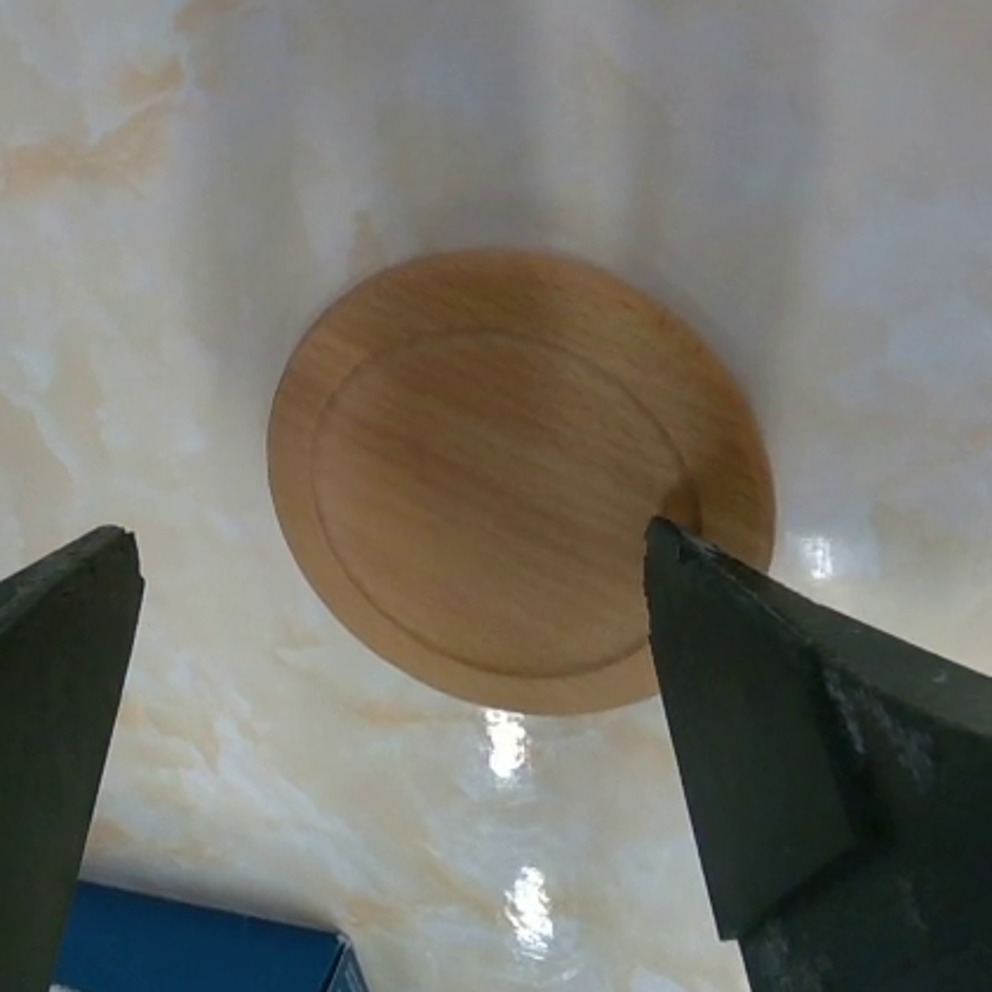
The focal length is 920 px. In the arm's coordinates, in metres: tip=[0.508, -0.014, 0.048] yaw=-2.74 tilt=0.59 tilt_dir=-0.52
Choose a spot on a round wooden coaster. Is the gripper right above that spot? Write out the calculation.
Round wooden coaster: at (523, 480)
Where the gripper would land: (432, 490)
Error right in the picture ≈ 0.016 m
Error up in the picture ≈ 0.005 m
Picture right, in the arm's axes = (cos(yaw), sin(yaw)) = (cos(-2.74), sin(-2.74)) = (-0.920, -0.391)
Picture up, in the arm's axes = (-sin(yaw), cos(yaw)) = (0.391, -0.920)
Move = error right · picture right + error up · picture up = 0.016 · (-0.920, -0.391) + 0.005 · (0.391, -0.920) = (-0.013, -0.011) m
New position = tip + move = (0.508, -0.014) + (-0.013, -0.011) = (0.495, -0.025) m
Distance to move = √((-0.013)² + (-0.011)²) = 0.017 m
Lined up (within 0.02 m)? 0.017 < 0.02, so yes
